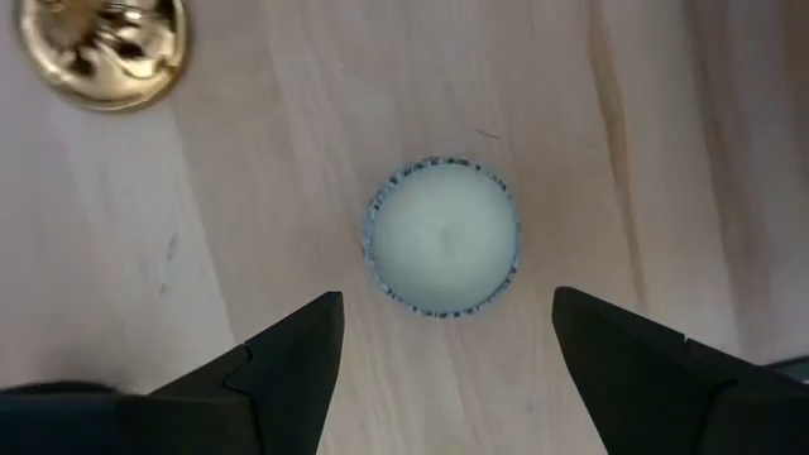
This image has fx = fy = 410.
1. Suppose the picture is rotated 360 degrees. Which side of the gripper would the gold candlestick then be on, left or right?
Left.
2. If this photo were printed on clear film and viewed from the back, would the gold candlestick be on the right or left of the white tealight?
Right.
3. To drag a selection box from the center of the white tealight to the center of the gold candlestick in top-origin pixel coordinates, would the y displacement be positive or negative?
Negative.
